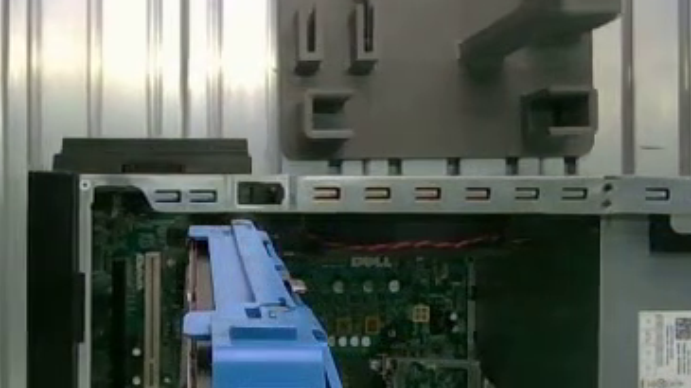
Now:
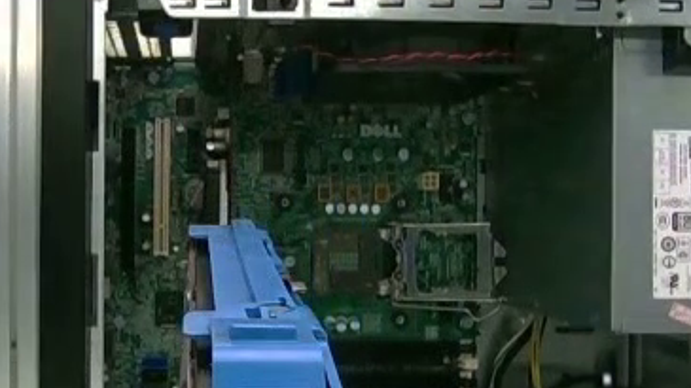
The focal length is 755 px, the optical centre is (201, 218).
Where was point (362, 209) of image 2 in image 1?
[352, 341]
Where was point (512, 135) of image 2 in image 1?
[502, 274]
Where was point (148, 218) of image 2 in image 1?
[139, 352]
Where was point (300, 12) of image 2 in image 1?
[285, 205]
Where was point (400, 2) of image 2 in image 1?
[386, 195]
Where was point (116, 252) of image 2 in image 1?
[107, 383]
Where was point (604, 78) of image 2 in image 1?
[592, 256]
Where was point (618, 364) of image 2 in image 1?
out of view
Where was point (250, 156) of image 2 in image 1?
hidden
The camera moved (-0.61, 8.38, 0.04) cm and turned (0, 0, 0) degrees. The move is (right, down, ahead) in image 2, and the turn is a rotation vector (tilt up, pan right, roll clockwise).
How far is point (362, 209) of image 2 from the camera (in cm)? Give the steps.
Same point in image 1: (352, 341)
Lens distortion: small
Corrected for the turn = (352, 341) rotated by (0, 0, 0) degrees = (352, 341)
Shift in y = 341 - 209 = 132 px
Pixels from centre = 341 - 218 = 123 px
Depth = (focal length * move down - pixels from centre * move ahead) / shift = (755 * 8.38 - 123 * 0.04) / 132 = (6326.9 - 4.92) / 132 = 6321.98 / 132 = 47.9 cm
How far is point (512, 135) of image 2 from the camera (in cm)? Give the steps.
Same point in image 1: (502, 274)
Lens distortion: small
Corrected for the turn = (502, 274) rotated by (0, 0, 0) degrees = (502, 274)
Shift in y = 274 - 135 = 139 px
Pixels from centre = 274 - 218 = 56 px
Depth = (focal length * move down - pixels from centre * move ahead) / shift = (755 * 8.38 - 56 * 0.04) / 139 = (6326.9 - 2.24) / 139 = 6324.66 / 139 = 45.5 cm
